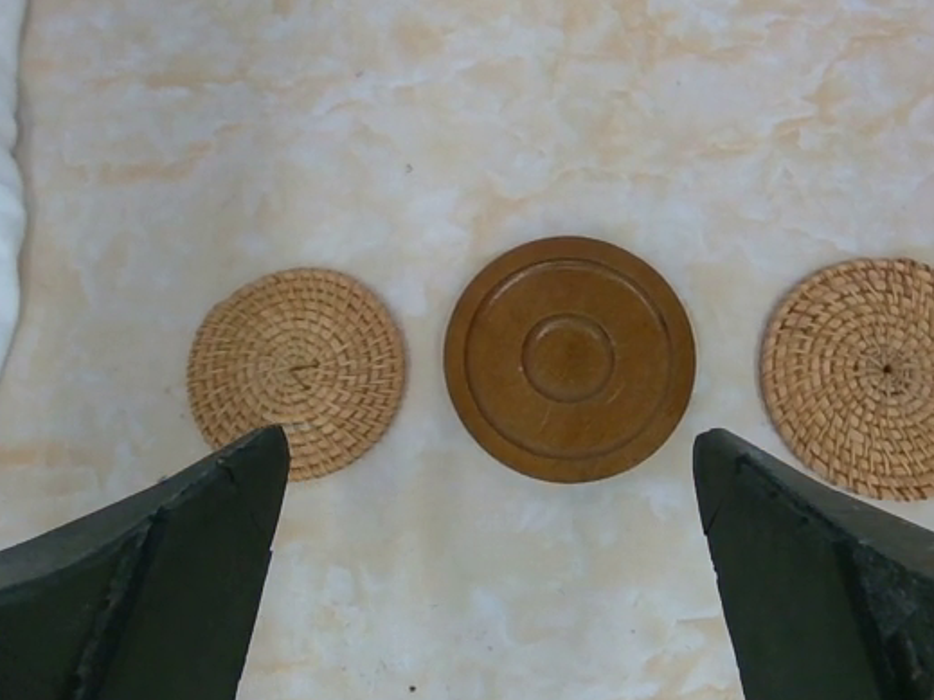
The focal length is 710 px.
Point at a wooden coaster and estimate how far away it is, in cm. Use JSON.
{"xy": [571, 355], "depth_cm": 31.0}
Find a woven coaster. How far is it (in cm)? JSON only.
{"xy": [886, 373], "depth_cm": 30.3}
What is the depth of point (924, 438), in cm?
29.5
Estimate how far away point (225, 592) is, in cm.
11.8
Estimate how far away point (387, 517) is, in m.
0.305
